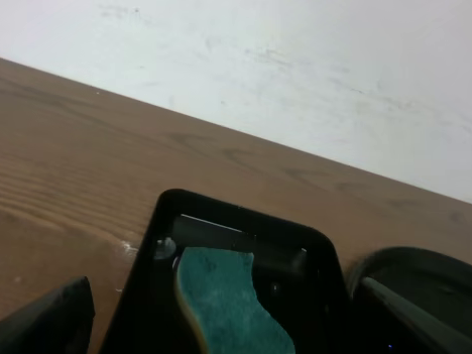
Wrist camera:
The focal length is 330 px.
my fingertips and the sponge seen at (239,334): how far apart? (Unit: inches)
The gap is 6.4 in.
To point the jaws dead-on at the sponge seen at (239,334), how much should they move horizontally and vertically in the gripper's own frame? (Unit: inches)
The gripper should go 0.5 in to the right and 5.2 in down.
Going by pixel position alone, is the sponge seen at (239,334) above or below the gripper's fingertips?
The sponge seen at (239,334) appears below the gripper's fingertips in the picture.
